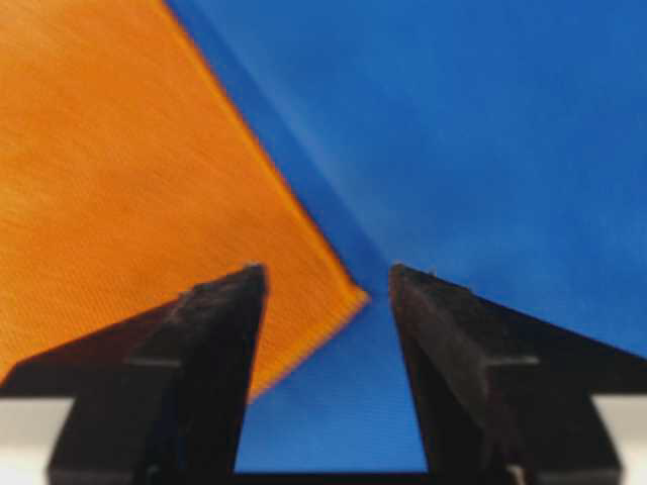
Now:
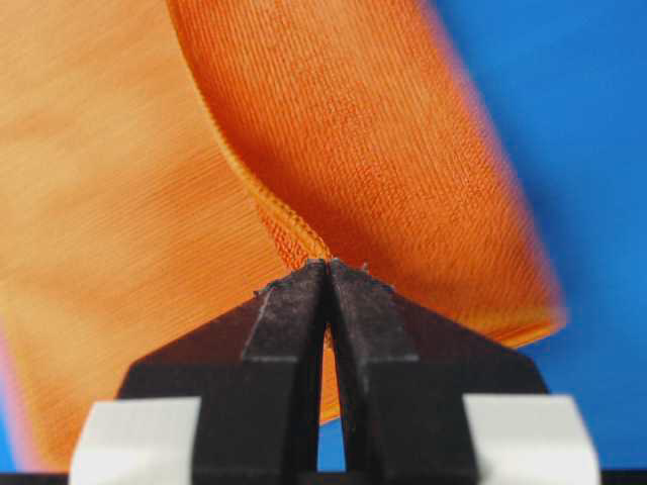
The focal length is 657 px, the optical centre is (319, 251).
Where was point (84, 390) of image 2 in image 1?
out of view
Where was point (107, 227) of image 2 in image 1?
out of view
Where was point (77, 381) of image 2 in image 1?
out of view
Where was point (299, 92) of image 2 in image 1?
out of view
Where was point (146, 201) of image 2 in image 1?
out of view
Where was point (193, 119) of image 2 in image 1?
out of view
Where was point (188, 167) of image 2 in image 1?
out of view
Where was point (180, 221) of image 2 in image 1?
out of view
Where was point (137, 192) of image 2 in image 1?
out of view
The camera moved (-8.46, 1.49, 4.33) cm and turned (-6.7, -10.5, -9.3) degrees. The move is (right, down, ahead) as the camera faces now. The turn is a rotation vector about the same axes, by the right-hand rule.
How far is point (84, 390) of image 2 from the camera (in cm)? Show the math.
Same point in image 1: out of view, so can't triangulate
Estimated depth ~ 23.0 cm
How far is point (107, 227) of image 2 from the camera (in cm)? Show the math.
Same point in image 1: out of view, so can't triangulate
Estimated depth ~ 23.4 cm
